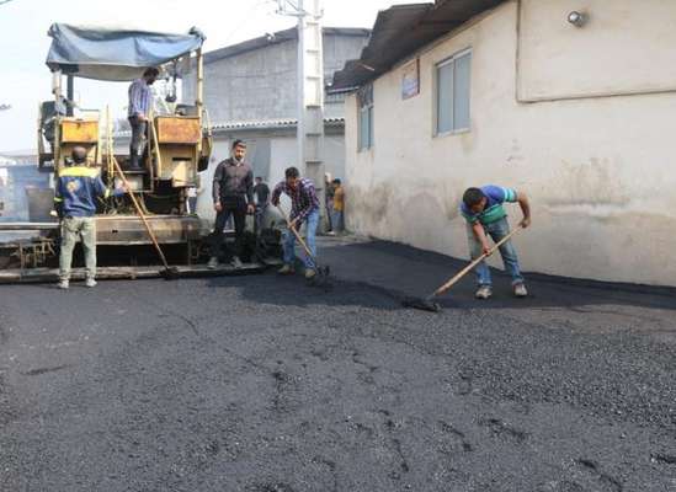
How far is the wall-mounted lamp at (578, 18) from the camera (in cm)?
758.2
